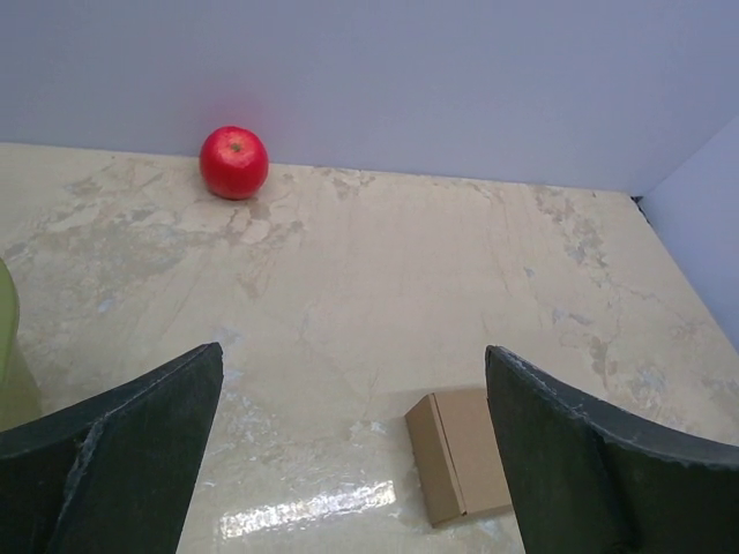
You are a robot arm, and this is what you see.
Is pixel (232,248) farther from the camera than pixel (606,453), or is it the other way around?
pixel (232,248)

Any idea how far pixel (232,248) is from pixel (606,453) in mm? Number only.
465

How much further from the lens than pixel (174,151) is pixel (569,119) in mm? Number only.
113

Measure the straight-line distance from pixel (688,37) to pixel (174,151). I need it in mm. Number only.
658

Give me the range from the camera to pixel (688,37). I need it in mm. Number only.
567

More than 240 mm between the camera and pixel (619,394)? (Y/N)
Y.

